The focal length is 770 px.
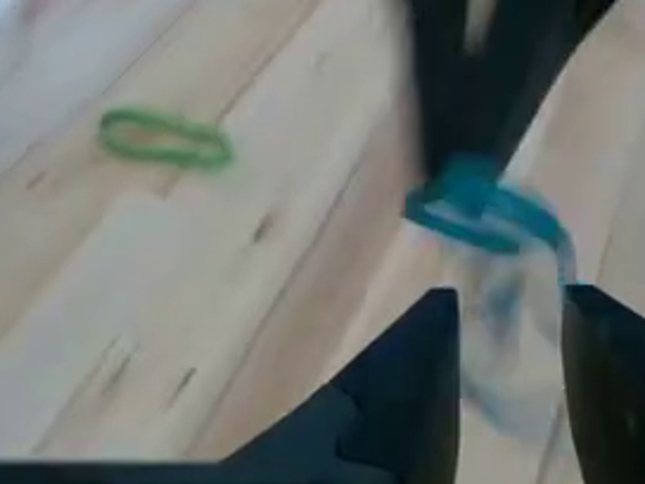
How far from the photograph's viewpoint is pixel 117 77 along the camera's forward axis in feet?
1.426

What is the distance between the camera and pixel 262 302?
32.9 centimetres

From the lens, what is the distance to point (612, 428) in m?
0.080

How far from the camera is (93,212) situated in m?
0.375

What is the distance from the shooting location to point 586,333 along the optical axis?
87mm

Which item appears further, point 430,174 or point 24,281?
point 24,281

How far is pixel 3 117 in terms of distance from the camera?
42.5cm

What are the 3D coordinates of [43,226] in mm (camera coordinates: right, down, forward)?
(-124, -8, 373)

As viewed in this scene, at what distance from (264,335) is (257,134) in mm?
117

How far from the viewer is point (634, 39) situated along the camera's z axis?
39.9 cm

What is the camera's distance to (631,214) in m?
0.327

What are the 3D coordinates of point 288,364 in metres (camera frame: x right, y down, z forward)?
(-0.012, 0.047, 0.310)

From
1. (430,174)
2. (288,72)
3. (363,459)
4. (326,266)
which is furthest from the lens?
(288,72)

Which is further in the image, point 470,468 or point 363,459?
point 470,468

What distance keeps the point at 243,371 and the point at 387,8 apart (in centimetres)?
24.0

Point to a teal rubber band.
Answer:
(477,209)

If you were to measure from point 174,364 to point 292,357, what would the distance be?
0.152 feet

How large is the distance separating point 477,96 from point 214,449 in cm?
21.7
